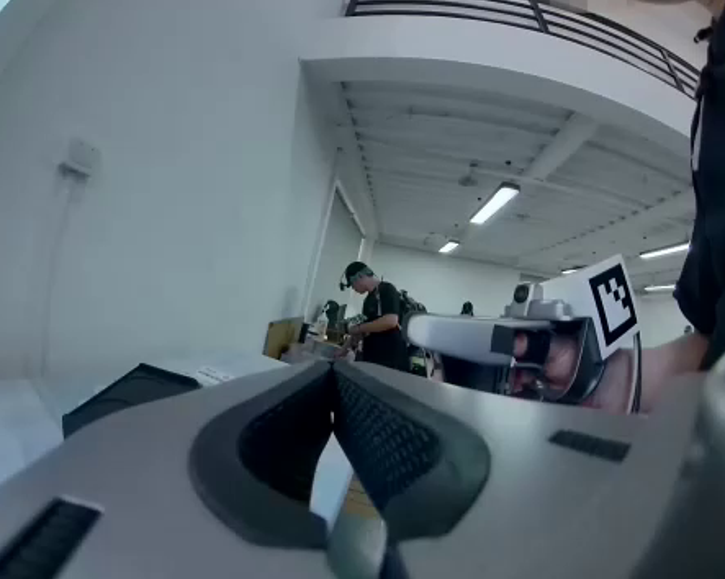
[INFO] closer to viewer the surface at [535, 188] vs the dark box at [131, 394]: the dark box at [131, 394]
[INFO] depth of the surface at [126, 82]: 12.9 inches
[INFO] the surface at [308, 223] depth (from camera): 77.7 inches
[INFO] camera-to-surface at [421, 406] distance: 3.2 inches
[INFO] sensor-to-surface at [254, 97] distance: 33.9 inches
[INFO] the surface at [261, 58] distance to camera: 30.9 inches
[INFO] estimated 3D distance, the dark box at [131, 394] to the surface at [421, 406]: 20.0 inches
